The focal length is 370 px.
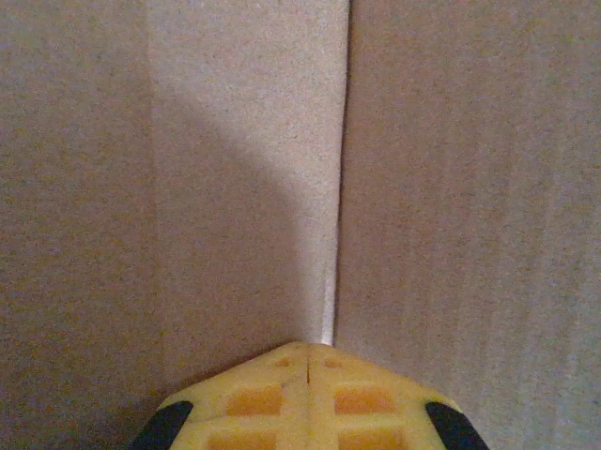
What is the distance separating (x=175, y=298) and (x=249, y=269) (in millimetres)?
17

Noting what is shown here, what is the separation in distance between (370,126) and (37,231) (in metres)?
0.070

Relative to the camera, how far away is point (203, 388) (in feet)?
0.224

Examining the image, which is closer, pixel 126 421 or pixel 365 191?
pixel 126 421

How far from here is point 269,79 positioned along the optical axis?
0.075 meters

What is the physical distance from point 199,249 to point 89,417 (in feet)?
0.110

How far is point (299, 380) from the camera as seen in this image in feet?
0.235

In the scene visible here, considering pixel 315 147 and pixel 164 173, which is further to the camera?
pixel 315 147

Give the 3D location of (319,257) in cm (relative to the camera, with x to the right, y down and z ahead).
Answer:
(0.5, 0.8, 9.5)

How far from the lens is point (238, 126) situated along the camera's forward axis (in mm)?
72

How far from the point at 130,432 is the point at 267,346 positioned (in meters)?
0.032

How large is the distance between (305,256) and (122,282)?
0.043m

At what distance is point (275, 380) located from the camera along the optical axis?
2.83 inches

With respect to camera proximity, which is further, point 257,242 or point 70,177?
point 257,242

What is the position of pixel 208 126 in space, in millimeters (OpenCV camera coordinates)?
(-16, -18, 67)

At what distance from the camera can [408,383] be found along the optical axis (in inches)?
2.77

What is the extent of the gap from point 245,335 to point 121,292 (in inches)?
1.19

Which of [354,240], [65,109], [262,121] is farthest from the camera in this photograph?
[354,240]

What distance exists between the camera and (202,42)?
6.4cm

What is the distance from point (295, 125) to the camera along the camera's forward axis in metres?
0.082

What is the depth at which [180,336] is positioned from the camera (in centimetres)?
7.0

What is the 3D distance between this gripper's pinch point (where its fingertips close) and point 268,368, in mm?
19

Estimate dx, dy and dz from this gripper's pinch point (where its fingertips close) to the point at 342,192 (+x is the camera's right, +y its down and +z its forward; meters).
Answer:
(0.010, -0.043, 0.004)

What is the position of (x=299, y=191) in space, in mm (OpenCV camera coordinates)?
(0, -8, 87)

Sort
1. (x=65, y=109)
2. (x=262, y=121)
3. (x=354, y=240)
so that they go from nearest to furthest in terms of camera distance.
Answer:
(x=65, y=109), (x=262, y=121), (x=354, y=240)
